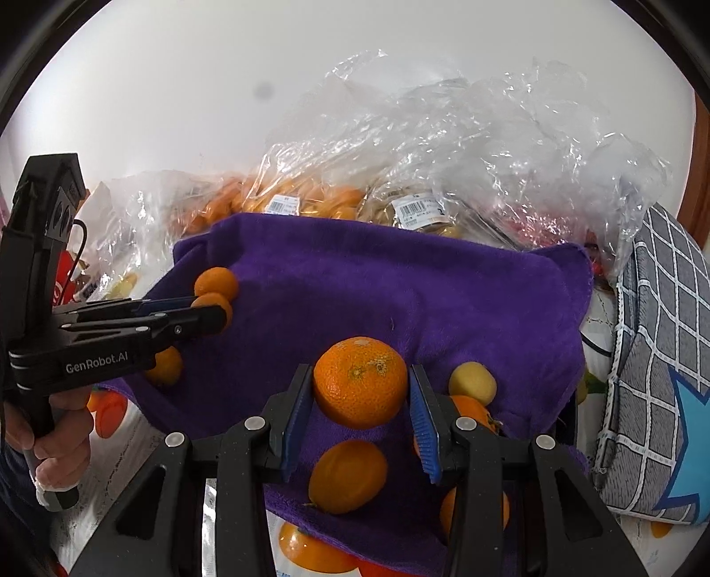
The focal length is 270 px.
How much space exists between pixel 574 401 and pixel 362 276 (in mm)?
184

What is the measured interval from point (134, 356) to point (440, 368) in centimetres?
16.6

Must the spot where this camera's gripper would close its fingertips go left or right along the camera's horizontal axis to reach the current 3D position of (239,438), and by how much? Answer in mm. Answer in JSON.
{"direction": "left", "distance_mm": 36}

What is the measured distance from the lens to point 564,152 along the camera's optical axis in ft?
0.497

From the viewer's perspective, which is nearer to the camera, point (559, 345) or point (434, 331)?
point (559, 345)

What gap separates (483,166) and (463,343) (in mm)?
183

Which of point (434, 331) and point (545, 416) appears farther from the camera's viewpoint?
point (434, 331)

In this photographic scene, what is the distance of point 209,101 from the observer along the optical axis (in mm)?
318

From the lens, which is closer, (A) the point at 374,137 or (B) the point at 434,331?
(B) the point at 434,331

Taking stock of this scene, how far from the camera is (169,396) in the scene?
0.503 feet

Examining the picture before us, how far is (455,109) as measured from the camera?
0.225 m

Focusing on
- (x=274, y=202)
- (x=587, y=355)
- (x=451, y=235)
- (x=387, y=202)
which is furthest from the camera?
(x=274, y=202)

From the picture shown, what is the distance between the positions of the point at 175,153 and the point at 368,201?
1.484ft

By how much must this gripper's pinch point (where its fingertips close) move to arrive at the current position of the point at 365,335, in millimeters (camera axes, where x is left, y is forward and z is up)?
(-2, 58, 13)

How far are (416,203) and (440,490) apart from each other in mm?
235

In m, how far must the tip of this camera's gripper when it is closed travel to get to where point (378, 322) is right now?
0.069

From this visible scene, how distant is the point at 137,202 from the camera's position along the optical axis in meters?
0.231

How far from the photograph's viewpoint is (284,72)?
275 mm

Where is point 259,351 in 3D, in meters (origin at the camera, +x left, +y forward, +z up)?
(0.072, 0.185, -0.036)

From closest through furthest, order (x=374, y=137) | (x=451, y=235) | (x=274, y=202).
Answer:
(x=451, y=235) < (x=374, y=137) < (x=274, y=202)

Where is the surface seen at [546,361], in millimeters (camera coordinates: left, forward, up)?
(-117, 139, -38)

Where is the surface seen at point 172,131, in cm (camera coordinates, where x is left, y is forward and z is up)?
(37.4, 36.6, 33.9)

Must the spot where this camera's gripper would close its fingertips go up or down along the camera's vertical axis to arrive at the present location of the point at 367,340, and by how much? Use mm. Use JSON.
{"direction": "up", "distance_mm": 20}

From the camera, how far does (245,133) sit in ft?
1.157

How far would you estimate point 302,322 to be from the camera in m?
0.201

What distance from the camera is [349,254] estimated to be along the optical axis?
245 millimetres

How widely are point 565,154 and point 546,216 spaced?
0.207 ft
